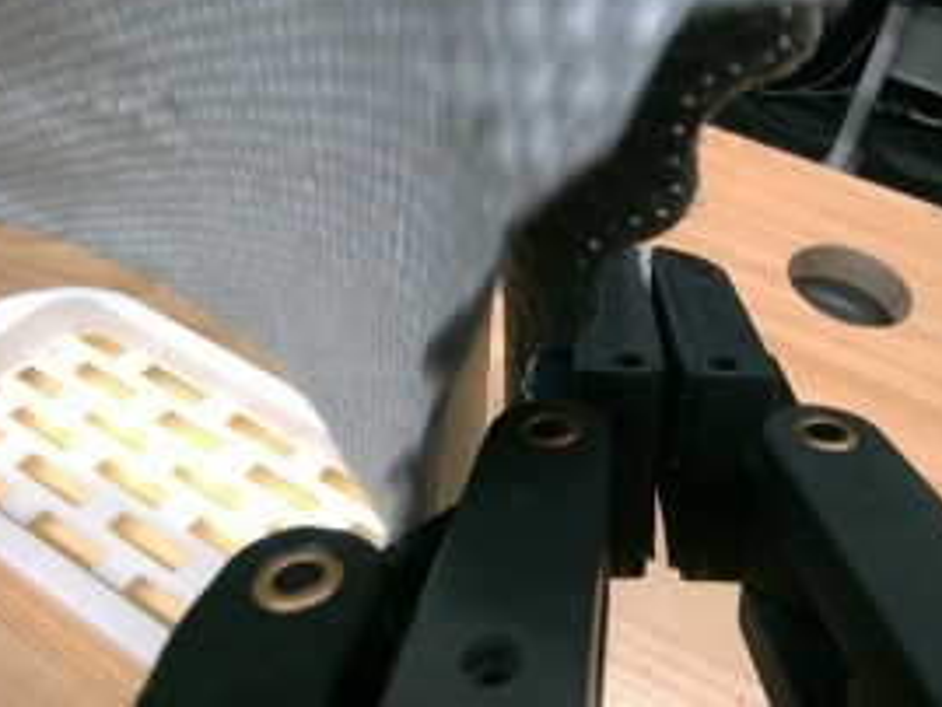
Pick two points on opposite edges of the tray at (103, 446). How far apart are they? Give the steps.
Real size ≈ 6.9 cm
Edge pixels: (42, 587), (215, 345)
Apparent size = √((215 - 42)² + (587 - 345)²) = 297 px
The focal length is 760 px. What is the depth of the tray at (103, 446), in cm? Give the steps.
Distance from the camera = focal length × real size / apparent size = 760 × 6.9 / 297 = 17.7 cm
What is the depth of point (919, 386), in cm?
26.4
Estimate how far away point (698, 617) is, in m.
0.190
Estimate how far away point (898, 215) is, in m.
0.344
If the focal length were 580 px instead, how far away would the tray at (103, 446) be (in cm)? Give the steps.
Distance from the camera = focal length × real size / apparent size = 580 × 6.9 / 297 = 13.5 cm
